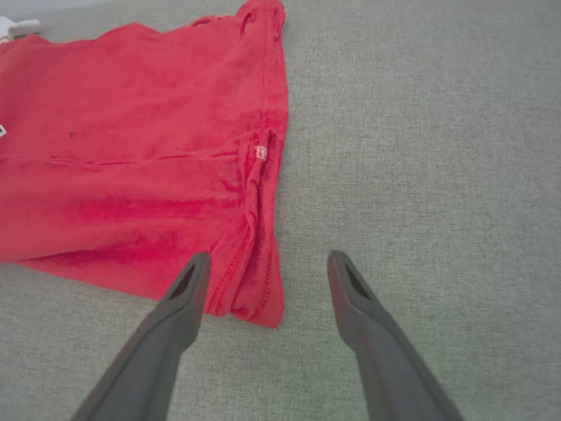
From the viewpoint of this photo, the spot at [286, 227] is 17.3 cm away.
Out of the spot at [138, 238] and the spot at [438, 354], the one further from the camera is the spot at [138, 238].
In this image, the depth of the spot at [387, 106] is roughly 20.2 cm.
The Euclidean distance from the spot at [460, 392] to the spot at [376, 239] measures 8.1 cm.
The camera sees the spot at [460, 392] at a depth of 14.0 cm.
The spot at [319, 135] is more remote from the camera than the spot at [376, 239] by 2.8 cm.
